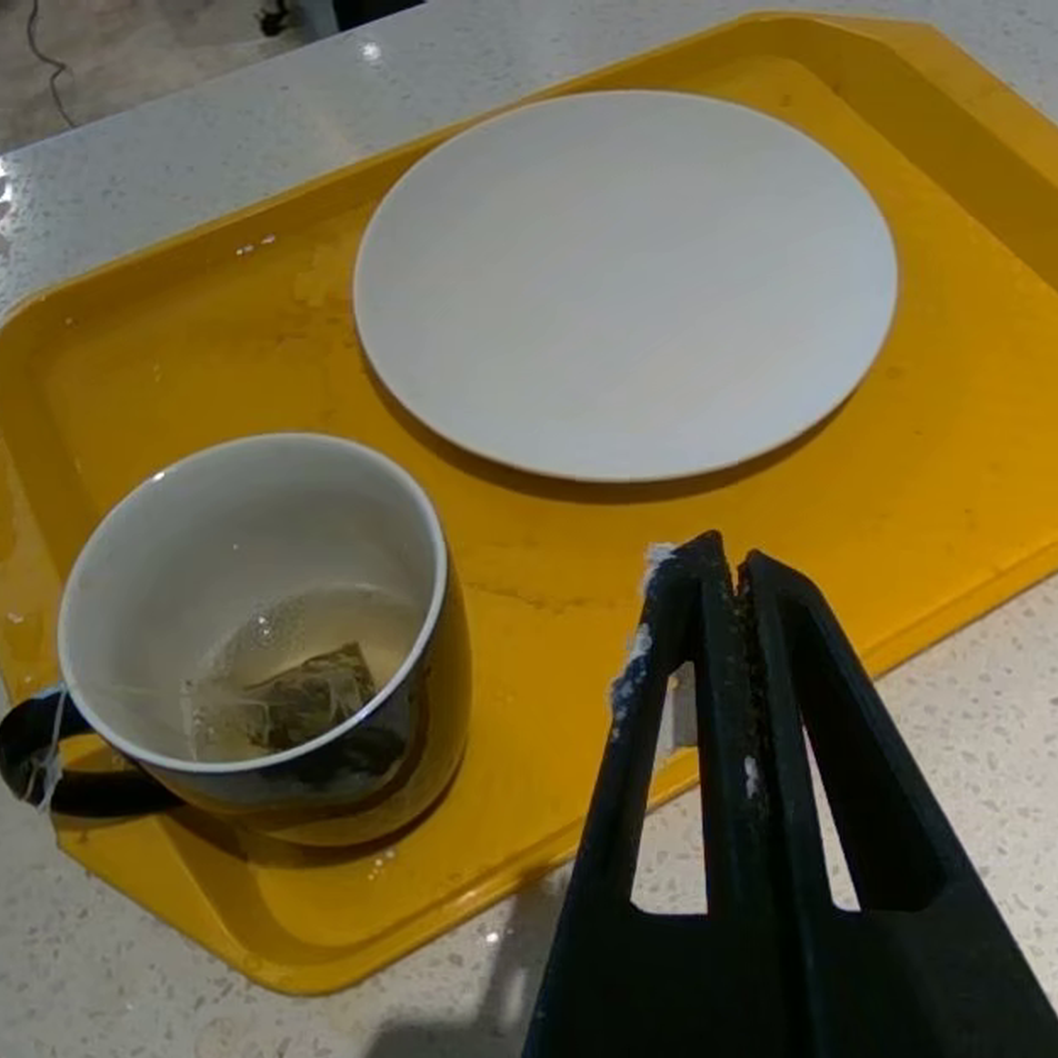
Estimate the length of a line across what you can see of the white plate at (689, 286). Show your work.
True size ≈ 20.4 cm
Edge pixels: (351, 286), (899, 286)
Size in pixels = 899 − 351 = 548 px
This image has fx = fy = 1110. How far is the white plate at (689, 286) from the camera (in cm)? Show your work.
Depth = focal length × true size / size in pixels = 1110 × 20.4 / 548 = 41.3 cm
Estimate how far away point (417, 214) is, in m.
0.432
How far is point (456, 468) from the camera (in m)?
0.391
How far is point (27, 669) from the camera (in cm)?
32.4
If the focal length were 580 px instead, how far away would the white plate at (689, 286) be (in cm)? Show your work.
Depth = focal length × true size / size in pixels = 580 × 20.4 / 548 = 21.6 cm
